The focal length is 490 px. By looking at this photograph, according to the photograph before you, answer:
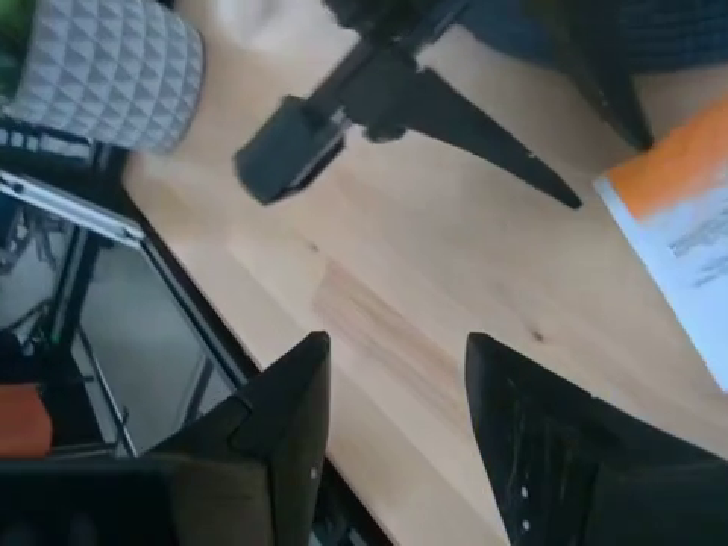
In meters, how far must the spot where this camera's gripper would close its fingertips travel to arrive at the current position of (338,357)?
0.17

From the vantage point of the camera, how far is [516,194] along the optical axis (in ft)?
0.68

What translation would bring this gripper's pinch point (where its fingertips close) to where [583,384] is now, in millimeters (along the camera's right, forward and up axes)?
(70, 68, -22)

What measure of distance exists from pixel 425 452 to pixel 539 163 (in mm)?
136

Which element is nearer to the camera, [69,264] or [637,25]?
[637,25]

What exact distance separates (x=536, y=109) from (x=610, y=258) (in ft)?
0.23

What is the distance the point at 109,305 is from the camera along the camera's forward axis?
21.50 inches

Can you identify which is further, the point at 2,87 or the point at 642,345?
the point at 2,87

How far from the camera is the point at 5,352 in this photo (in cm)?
56.0

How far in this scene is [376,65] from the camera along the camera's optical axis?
160 millimetres

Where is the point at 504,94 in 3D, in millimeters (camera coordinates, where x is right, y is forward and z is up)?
(62, 217, 79)

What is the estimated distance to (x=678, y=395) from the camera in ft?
0.51

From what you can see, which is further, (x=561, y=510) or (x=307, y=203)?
(x=307, y=203)

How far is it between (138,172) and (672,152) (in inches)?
20.37

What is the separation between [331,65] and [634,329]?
0.777ft

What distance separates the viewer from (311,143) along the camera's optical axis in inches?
6.44

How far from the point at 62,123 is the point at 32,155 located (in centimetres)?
10.4

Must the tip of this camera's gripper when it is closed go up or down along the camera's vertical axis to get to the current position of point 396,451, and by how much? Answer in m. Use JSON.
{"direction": "down", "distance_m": 0.067}

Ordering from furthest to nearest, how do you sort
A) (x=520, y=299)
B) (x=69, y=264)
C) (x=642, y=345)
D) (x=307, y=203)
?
(x=69, y=264) > (x=307, y=203) > (x=520, y=299) > (x=642, y=345)

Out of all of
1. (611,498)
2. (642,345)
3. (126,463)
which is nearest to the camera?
(126,463)

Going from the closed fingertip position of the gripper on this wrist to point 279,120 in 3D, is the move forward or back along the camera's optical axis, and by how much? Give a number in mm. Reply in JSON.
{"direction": "forward", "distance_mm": 54}

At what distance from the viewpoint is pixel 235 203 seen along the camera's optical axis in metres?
0.38

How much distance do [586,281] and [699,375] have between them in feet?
0.15

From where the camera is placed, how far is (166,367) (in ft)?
1.41

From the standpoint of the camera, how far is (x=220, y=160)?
15.75 inches

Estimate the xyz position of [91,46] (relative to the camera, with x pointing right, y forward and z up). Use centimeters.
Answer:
(-20.8, 36.8, 17.3)

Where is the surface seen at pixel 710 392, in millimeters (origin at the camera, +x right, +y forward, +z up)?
(107, 150, -37)
